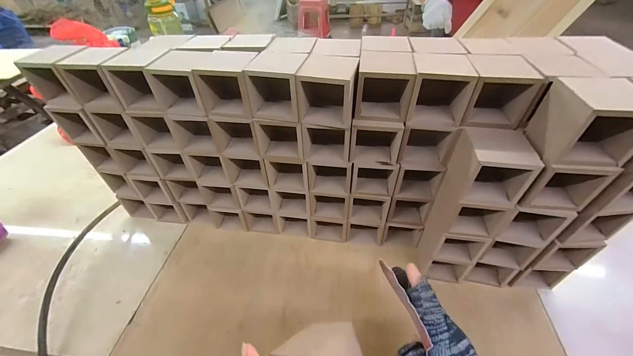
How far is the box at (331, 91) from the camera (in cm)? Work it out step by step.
Opposite edges: (328, 55), (328, 126)
Physical size ~ 8.8 cm
Size in pixels = 126 - 55 = 71 px
Focal length ~ 270 px
Distance = focal length * physical size / size in pixels = 270 * 8.8 / 71 = 33.5 cm
